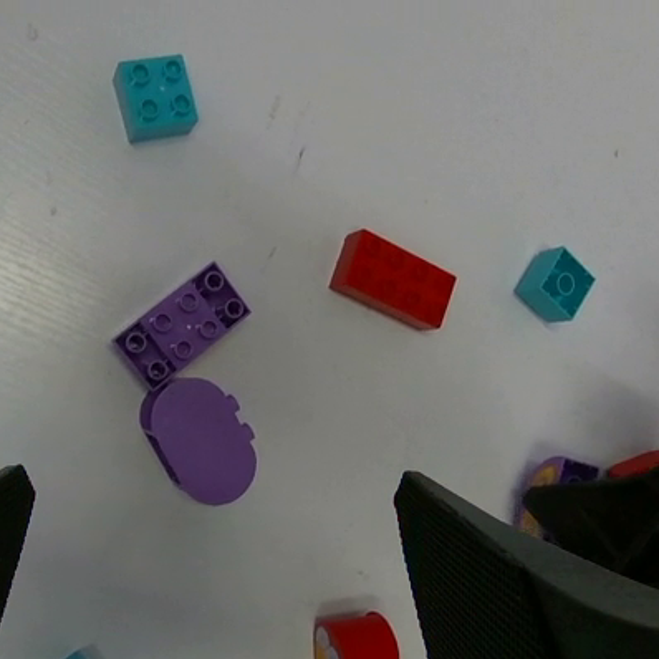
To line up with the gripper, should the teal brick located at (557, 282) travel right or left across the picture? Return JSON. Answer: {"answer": "left"}
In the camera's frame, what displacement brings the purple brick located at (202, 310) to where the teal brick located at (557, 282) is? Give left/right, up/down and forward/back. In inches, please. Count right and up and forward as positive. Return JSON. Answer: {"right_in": 8.0, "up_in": 1.0, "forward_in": 2.6}
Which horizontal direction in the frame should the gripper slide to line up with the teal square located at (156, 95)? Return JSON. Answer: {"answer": "left"}
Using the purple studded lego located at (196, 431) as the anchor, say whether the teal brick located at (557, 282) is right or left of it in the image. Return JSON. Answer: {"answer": "right"}
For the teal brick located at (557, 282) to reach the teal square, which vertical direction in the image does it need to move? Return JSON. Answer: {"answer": "up"}
